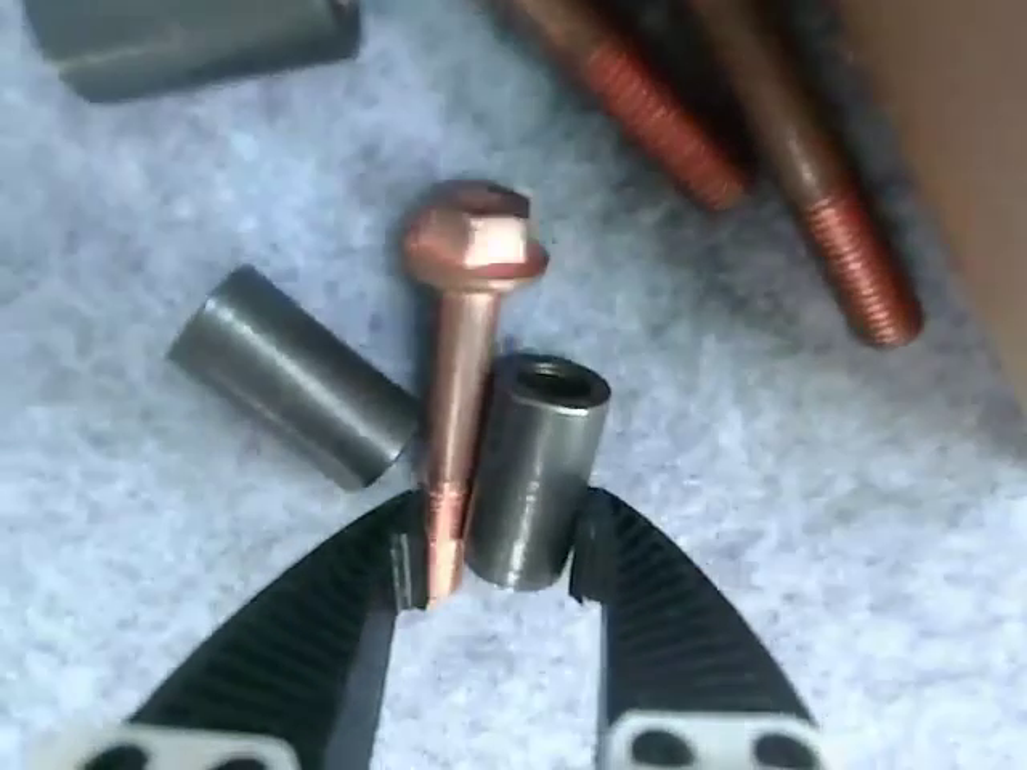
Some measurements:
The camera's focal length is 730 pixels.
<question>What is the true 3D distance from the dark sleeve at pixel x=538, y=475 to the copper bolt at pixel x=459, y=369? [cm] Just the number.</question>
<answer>2.2</answer>
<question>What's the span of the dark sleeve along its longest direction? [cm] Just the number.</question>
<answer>4.2</answer>
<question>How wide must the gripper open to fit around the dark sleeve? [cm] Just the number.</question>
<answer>2.0</answer>
